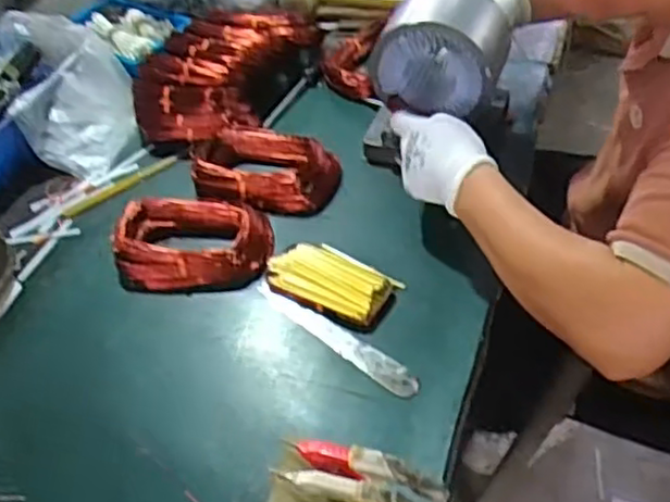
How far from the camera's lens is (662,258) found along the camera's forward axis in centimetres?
66.5

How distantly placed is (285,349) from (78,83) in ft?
1.909

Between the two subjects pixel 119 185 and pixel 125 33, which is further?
pixel 125 33

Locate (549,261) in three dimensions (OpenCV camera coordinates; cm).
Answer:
(20.6, 1.0, 72.1)

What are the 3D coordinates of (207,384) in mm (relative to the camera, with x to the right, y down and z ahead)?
(-143, 149, 834)

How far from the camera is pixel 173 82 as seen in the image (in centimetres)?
112.6

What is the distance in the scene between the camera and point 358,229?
3.150ft

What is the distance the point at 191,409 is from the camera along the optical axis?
31.95 inches

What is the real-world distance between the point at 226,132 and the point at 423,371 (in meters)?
0.480

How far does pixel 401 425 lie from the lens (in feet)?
2.422

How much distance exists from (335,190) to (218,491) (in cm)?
44.9

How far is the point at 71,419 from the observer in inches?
32.26

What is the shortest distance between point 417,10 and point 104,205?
0.498 m

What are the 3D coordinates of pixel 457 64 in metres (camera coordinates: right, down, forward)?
(0.153, -0.233, 0.936)

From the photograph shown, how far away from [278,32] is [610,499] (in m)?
1.080

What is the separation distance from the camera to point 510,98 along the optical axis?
110.4 centimetres

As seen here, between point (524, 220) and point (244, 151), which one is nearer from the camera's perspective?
point (524, 220)

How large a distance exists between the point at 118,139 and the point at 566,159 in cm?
74.9

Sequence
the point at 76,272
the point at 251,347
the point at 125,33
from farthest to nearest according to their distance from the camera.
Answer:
the point at 125,33 → the point at 76,272 → the point at 251,347

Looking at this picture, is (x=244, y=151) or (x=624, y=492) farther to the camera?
(x=624, y=492)

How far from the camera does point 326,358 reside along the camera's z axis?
822mm

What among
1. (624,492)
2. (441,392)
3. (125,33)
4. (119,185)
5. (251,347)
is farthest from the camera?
(624,492)

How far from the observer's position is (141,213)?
0.941 m
